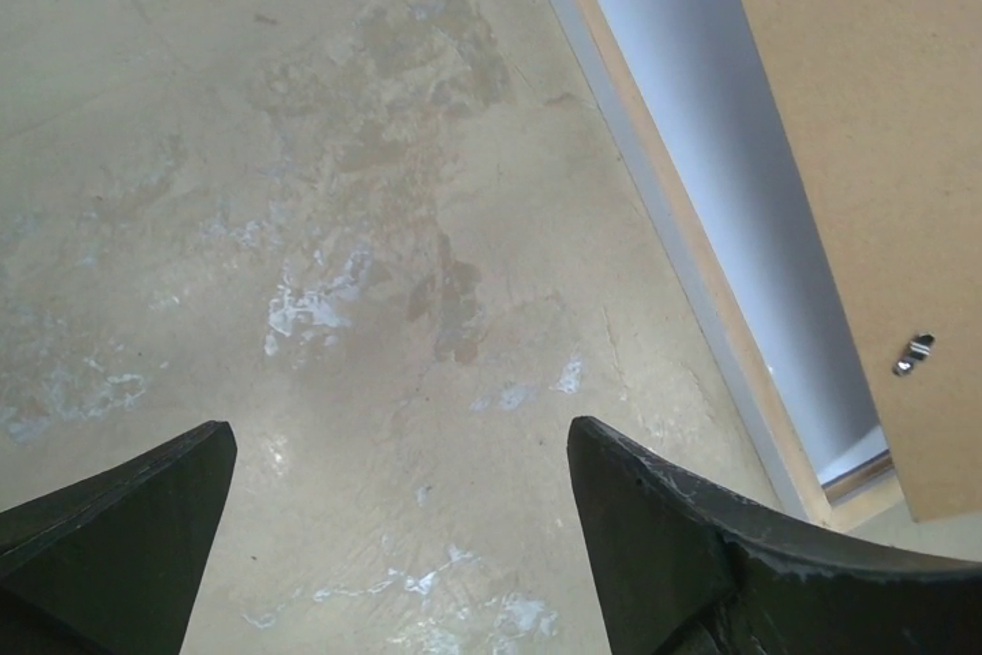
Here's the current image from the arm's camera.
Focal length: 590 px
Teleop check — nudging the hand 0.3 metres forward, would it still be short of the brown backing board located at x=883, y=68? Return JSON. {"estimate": false}
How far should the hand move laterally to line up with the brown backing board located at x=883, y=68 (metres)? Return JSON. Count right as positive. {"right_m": 0.185}
